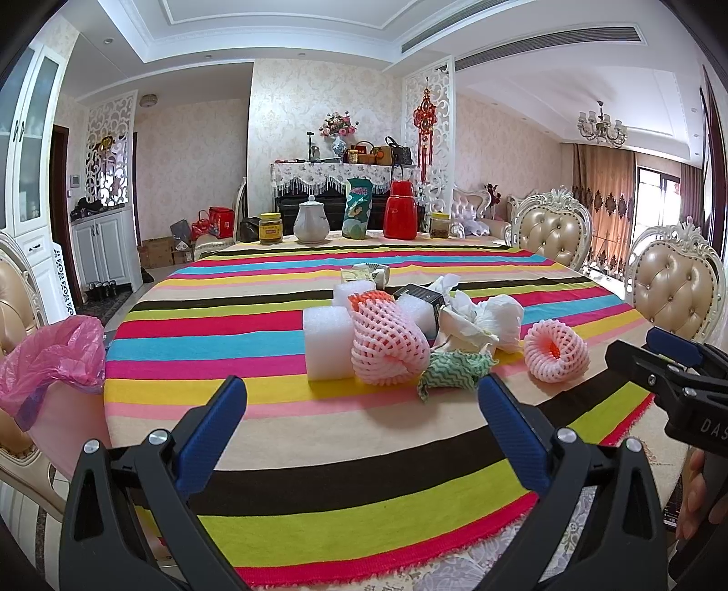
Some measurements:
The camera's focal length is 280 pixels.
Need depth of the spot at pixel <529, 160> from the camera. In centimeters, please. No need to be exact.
Depth: 377 centimeters.
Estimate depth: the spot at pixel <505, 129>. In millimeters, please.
Roughly 3428 millimeters.
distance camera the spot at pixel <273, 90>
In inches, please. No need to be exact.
89 inches.
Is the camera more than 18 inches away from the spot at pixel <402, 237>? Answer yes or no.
yes
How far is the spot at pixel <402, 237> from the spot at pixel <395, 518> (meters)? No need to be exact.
Close to 1.01 meters.
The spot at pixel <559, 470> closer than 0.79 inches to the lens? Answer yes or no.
no
